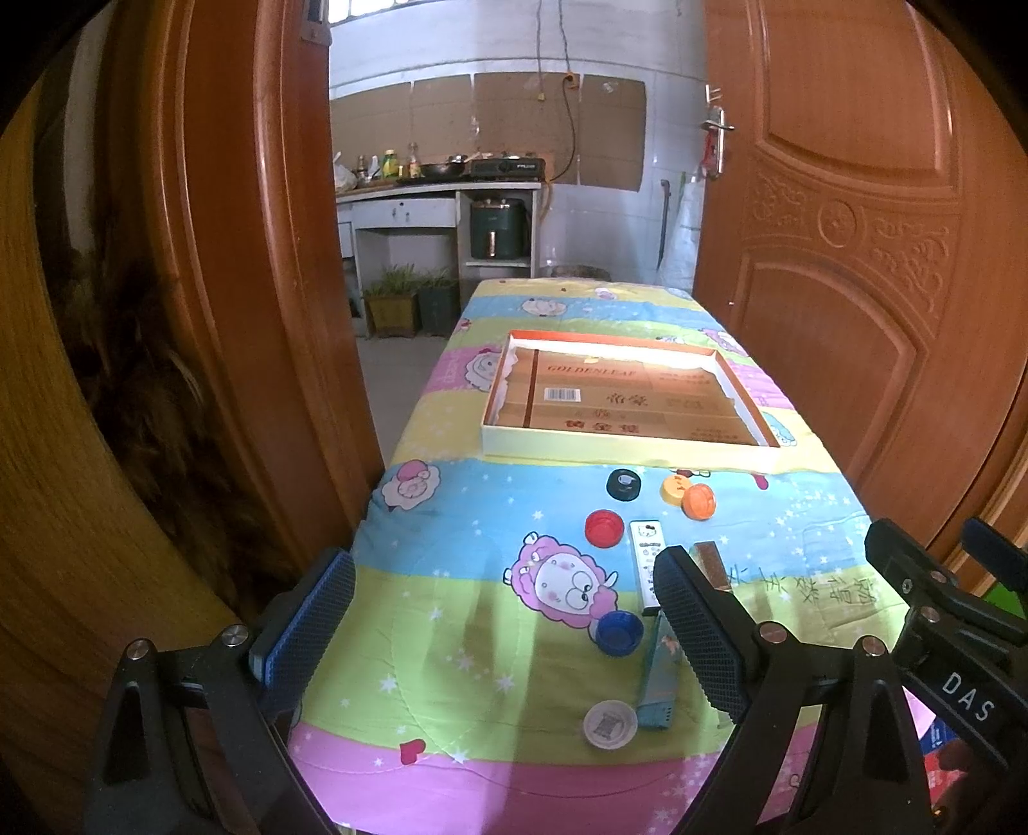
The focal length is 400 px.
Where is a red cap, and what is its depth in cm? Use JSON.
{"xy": [604, 528], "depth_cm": 29.5}
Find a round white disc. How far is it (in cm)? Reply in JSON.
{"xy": [611, 724], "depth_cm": 18.2}
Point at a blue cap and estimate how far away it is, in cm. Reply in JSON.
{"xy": [619, 631], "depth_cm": 22.5}
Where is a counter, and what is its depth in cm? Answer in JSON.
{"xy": [450, 649], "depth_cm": 22.5}
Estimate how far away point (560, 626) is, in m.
0.24
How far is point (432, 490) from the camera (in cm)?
33.8
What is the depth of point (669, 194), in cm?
168.7
